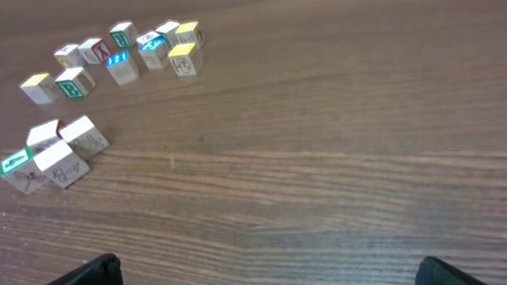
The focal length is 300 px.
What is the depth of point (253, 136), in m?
0.283
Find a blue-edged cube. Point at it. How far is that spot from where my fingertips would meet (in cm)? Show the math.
Where the fingertips would meet: at (275, 271), depth ≈ 9.5 cm
Blue-edged cube: at (121, 66), depth ≈ 39.8 cm
Forward = object depth - fingertip depth = 39.8 - 9.5 = 30.3 cm
Right of the fingertips ≈ -20.9 cm
Down from the fingertips ≈ -16.5 cm
Distance = √(forward² + right² + down²) = √(30.3² + (-20.9)² + (-16.5)²) = 40.3 cm
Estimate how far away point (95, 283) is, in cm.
7.8
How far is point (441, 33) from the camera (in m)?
0.337
